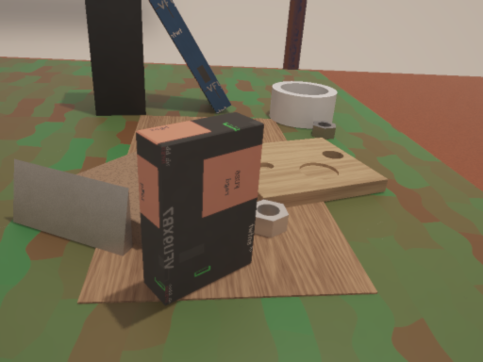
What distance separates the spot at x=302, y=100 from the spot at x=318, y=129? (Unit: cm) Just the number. 5.3
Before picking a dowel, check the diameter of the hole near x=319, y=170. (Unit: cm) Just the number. 4.3
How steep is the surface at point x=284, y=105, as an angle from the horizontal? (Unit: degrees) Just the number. 90
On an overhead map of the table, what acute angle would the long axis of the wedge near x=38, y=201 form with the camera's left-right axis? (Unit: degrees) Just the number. 21
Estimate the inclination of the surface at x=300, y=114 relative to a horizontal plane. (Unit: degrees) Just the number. 90
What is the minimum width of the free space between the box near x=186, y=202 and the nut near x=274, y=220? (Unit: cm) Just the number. 2.9
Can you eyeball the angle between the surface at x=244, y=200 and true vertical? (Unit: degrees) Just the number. 0
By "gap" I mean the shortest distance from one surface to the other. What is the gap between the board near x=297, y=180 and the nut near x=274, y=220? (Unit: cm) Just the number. 0.7
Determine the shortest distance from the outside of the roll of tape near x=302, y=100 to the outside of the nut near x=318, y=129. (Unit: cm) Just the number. 1.1
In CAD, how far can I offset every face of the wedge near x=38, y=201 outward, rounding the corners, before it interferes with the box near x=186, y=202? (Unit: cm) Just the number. 3.7
